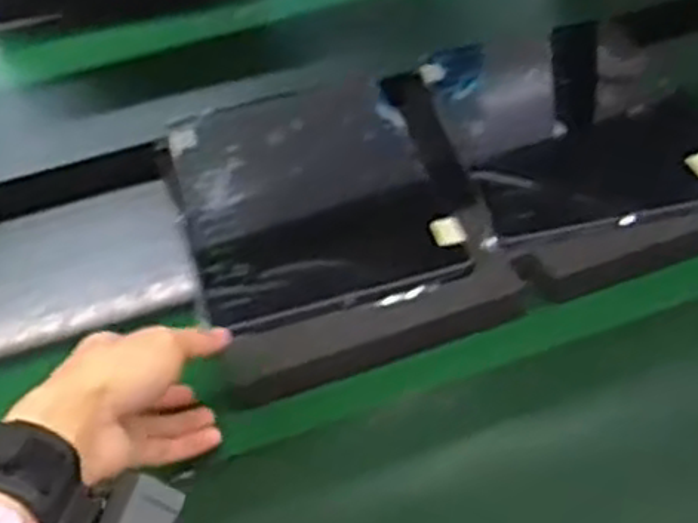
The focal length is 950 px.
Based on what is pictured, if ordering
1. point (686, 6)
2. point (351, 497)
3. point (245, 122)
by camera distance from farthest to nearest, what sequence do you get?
point (686, 6) → point (245, 122) → point (351, 497)

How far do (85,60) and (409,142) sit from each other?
0.434 m

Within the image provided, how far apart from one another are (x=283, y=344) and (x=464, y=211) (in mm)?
154

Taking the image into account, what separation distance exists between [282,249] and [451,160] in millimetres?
136

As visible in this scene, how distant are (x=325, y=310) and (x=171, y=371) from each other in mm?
131

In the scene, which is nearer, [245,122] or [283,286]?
[283,286]

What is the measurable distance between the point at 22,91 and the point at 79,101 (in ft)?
0.182

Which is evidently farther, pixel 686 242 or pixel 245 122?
pixel 245 122

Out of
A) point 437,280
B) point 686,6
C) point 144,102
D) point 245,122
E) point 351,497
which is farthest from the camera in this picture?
point 144,102

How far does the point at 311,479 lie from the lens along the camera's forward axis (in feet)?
1.738

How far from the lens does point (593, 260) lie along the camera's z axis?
0.591m

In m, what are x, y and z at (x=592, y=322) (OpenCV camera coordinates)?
(0.151, 0.038, 0.589)

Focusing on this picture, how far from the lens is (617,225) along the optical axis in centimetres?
59.9

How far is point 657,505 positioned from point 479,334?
0.150m

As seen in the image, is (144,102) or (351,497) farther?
(144,102)

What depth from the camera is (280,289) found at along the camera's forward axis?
0.595 m

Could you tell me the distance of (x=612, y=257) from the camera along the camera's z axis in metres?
0.590

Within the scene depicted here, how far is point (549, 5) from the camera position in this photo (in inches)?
43.34

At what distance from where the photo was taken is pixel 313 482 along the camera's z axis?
0.528m

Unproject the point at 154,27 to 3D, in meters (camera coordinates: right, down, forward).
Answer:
(-0.196, -0.236, 0.966)

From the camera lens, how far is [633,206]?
23.82 inches

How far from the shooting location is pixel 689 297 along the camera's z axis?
617 millimetres

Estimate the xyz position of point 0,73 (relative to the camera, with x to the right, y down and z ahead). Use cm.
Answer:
(-34.5, -18.7, 95.5)
